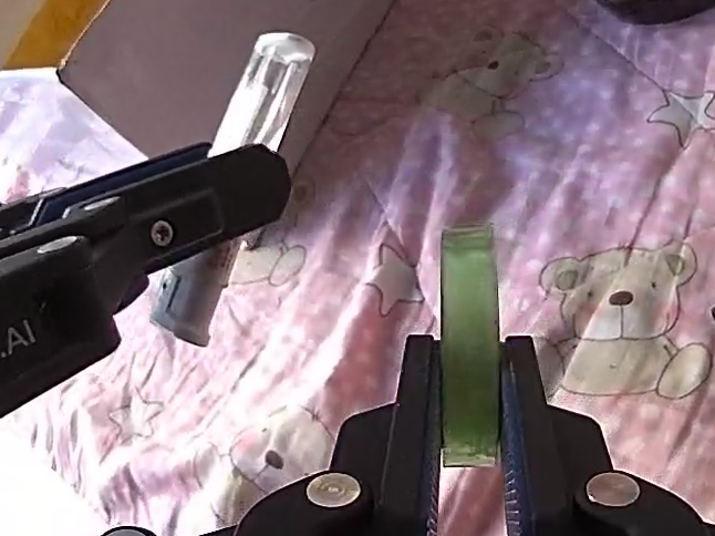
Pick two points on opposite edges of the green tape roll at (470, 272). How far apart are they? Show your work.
Actual span ≈ 4.4 cm
Edges: (469, 227), (469, 465)
Apparent span = 465 - 227 = 238 px
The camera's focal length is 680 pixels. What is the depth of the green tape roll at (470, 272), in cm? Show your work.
Depth = focal length · actual span / apparent span = 680 · 4.4 / 238 = 12.6 cm
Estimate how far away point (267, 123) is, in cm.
16.6
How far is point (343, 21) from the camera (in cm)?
33.0
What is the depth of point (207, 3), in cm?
25.9
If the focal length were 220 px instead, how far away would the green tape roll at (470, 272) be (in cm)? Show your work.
Depth = focal length · actual span / apparent span = 220 · 4.4 / 238 = 4.1 cm
